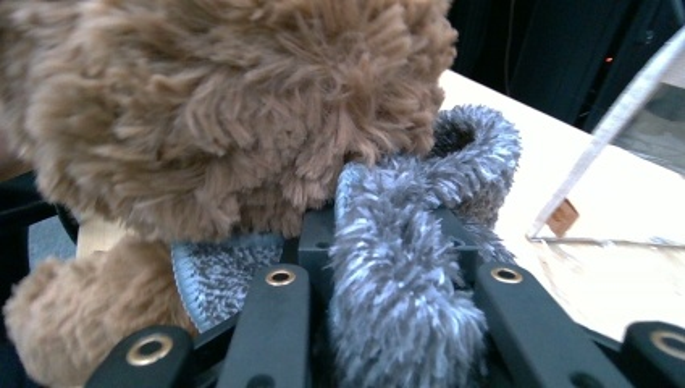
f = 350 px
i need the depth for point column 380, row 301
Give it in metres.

0.063

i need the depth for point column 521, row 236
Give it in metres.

0.317

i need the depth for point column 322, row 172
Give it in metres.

0.091

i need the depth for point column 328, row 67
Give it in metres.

0.082

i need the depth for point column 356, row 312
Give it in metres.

0.063

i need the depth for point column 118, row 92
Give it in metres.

0.076

